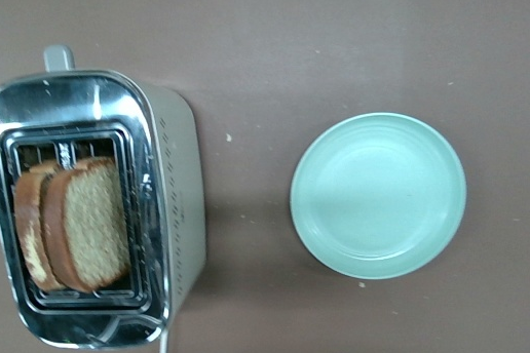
In a left-to-right mirrored copy of this picture, which half holds the toaster: left or right?
Options: left | right
right
Sweeping your eyes across from the left edge, would the toaster be seen after or before the midpoint?
Options: before | after
before
Would shoving the plate at column 379, row 188 rightward bring it closer to the middle of the picture?
Options: no | yes
no
